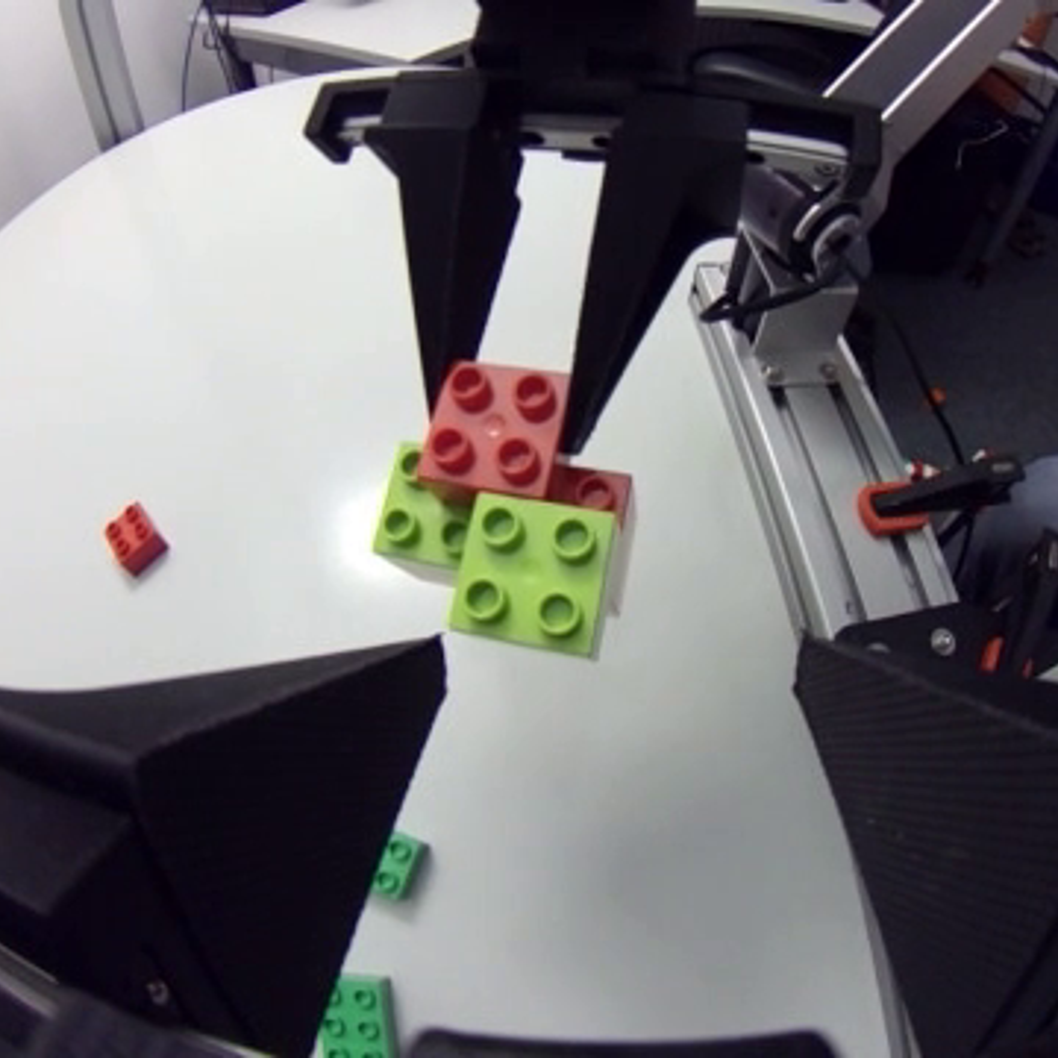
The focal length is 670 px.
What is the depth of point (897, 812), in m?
0.07
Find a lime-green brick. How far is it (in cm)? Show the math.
Location: (539, 545)
Endpoints: (463, 560), (605, 586)
Size in the image = √((605 - 463)² + (586 - 560)²) = 144 px
Physical size ≈ 3.1 cm
Distance = focal length × physical size / size in the image = 670 × 3.1 / 144 = 14.4 cm
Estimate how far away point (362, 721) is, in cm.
7.9
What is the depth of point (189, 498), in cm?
35.9
